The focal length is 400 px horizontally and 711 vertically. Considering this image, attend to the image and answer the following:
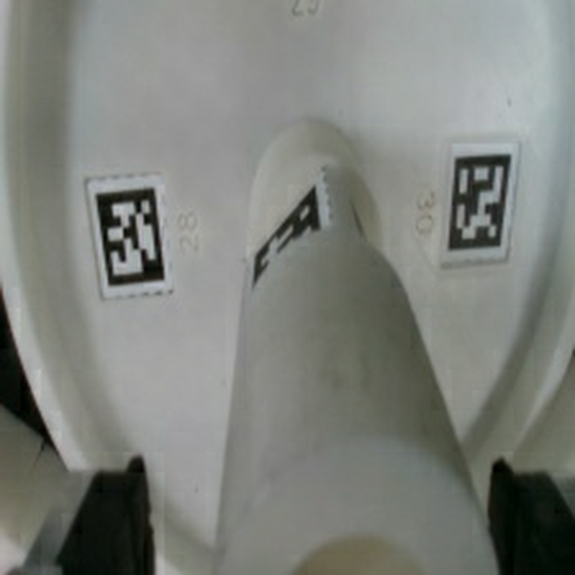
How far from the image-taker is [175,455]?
6.57 inches

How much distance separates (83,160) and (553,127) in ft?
0.53

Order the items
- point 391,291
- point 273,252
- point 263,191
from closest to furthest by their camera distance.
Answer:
point 391,291, point 273,252, point 263,191

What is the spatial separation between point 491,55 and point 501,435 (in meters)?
0.09

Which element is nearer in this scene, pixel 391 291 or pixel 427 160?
pixel 391 291

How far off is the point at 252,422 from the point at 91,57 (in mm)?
101

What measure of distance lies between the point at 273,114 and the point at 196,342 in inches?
2.26

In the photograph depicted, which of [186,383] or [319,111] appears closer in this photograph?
[319,111]

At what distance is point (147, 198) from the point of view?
141mm

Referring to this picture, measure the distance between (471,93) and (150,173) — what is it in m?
0.11

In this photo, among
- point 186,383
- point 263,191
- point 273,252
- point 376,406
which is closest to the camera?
point 376,406

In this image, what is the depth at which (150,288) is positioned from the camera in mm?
149

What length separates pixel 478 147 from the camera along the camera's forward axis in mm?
143

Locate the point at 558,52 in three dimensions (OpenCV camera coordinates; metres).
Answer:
(0.089, -0.043, 0.135)

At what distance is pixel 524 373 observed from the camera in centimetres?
16.2

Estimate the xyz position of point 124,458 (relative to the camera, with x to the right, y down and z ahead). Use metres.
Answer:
(-0.067, 0.040, 0.164)

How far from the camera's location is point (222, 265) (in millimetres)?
148

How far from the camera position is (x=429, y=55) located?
0.442 feet

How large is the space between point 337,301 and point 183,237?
3.52 inches

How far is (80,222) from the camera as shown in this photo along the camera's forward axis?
14.1 centimetres

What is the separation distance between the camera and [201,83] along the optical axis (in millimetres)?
132

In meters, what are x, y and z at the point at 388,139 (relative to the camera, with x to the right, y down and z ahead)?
(0.034, -0.028, 0.141)
